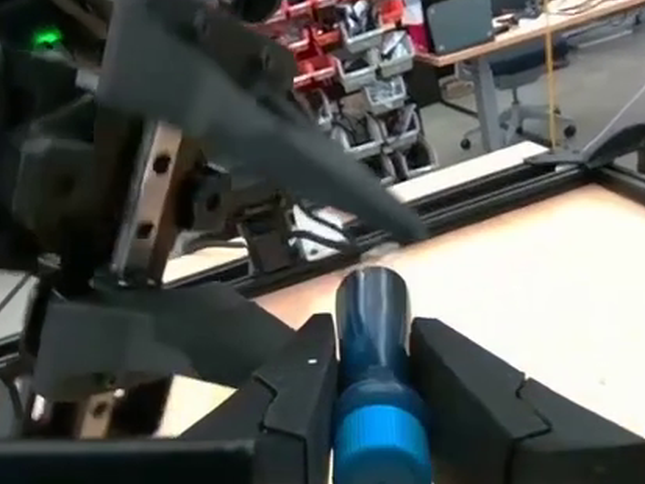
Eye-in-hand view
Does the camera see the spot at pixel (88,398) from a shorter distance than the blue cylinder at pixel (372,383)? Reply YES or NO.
NO
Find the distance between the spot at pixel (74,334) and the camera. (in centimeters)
12.8 cm, roughly.
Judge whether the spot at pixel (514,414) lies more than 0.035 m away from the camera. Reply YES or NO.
YES
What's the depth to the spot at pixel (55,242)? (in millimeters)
It's roughly 132 mm from the lens.
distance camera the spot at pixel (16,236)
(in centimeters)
That's 13.1 cm.
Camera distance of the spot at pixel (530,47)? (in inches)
Approximately 98.3 in.
